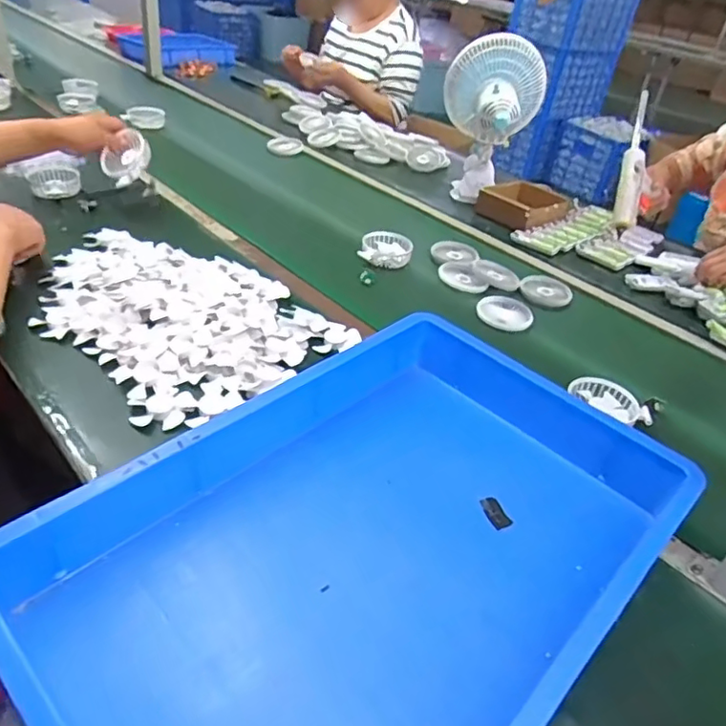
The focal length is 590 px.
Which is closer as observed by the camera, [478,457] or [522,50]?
[478,457]

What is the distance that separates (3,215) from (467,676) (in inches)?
31.08

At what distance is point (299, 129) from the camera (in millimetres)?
1452

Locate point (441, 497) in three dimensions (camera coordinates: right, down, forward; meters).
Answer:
(0.083, 0.141, 0.622)

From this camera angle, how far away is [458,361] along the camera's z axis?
73.4 cm

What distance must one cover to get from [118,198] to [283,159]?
424 millimetres

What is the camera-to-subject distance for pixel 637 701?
0.502 m

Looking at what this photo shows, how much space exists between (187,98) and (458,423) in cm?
132.4

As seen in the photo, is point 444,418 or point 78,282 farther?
point 78,282

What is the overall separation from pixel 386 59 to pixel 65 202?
104.7 cm

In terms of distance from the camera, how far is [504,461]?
0.658 m

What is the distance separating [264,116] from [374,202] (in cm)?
57.3

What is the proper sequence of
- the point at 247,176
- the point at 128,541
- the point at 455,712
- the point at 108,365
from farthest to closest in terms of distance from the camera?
the point at 247,176, the point at 108,365, the point at 128,541, the point at 455,712

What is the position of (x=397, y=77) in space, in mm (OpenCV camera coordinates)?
(98, -806, 1672)

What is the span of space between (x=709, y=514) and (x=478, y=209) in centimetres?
72.9

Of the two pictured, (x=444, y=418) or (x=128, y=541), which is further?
(x=444, y=418)

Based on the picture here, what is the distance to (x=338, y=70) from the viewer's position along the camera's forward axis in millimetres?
1675

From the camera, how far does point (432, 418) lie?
2.275 ft

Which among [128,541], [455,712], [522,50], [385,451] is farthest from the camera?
[522,50]

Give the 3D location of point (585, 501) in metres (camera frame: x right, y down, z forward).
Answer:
(0.234, 0.145, 0.623)

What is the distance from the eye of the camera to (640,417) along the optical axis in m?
0.733

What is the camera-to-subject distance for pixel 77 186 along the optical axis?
3.404 feet

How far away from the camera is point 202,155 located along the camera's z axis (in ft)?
4.417
